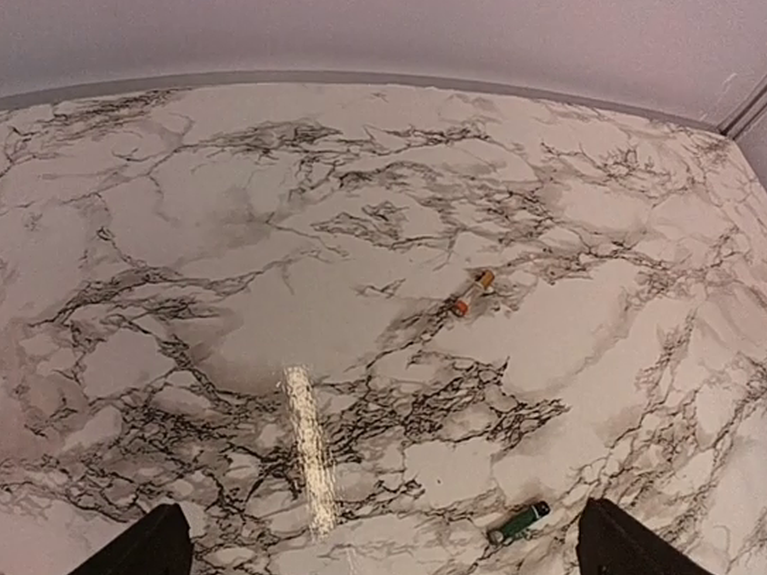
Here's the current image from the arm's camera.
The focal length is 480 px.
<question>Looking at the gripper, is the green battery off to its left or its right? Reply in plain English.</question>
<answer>Right, that's it.</answer>
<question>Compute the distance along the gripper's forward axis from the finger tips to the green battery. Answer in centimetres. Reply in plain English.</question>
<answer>Still 11.1 centimeters.</answer>
